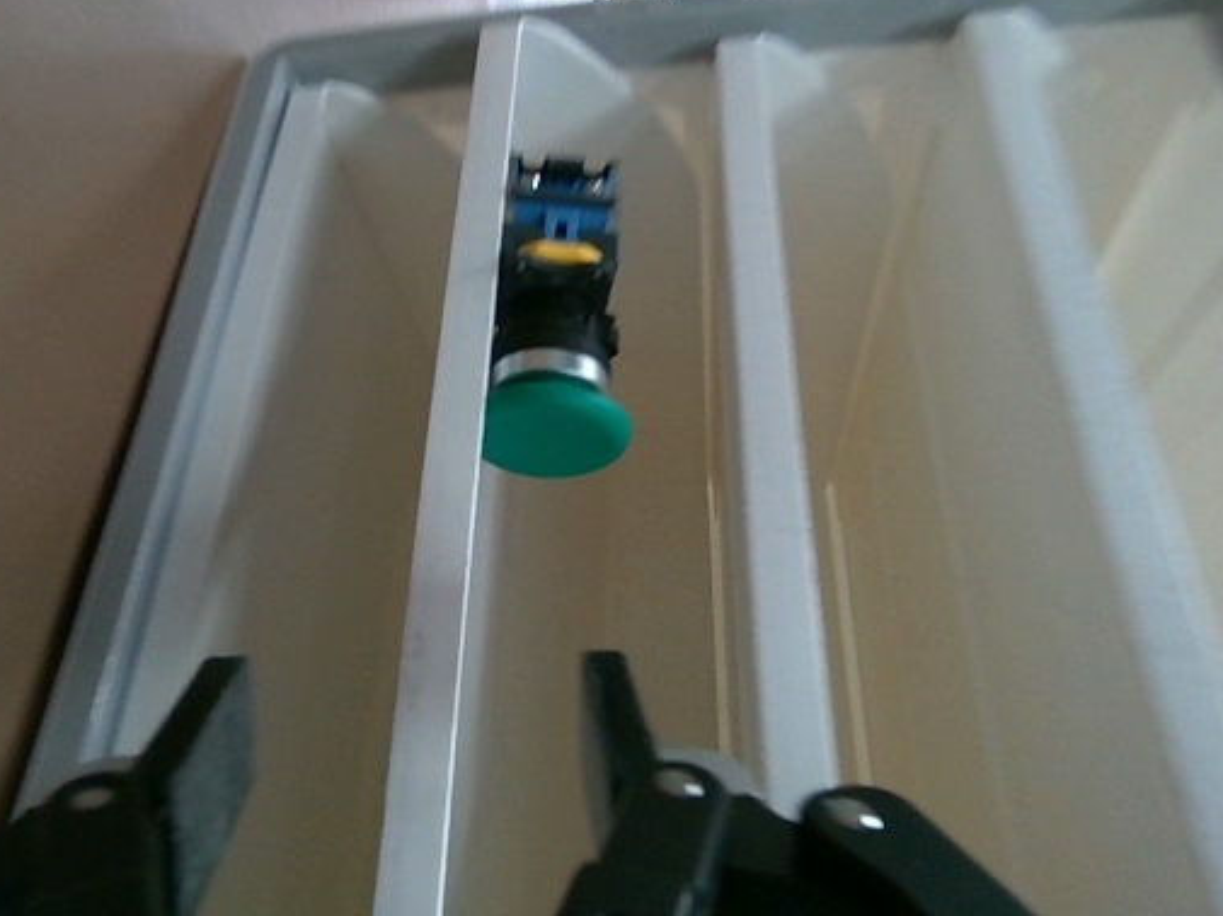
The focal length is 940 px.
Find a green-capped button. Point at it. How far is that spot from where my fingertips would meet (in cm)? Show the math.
Where the fingertips would meet: pixel (418, 700), depth ≈ 16.4 cm
Green-capped button: pixel (553, 430), depth ≈ 20.4 cm
Ahead = object depth − fingertip depth = 20.4 − 16.4 = 4.0 cm
Right of the fingertips ≈ 2.7 cm
Down from the fingertips ≈ -4.4 cm
Straight-line distance = √(ahead² + right² + down²) = √(4.0² + 2.7² + (-4.4)²) = 6.5 cm
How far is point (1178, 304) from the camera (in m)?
0.22
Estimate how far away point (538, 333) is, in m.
0.21
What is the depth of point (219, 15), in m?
0.28
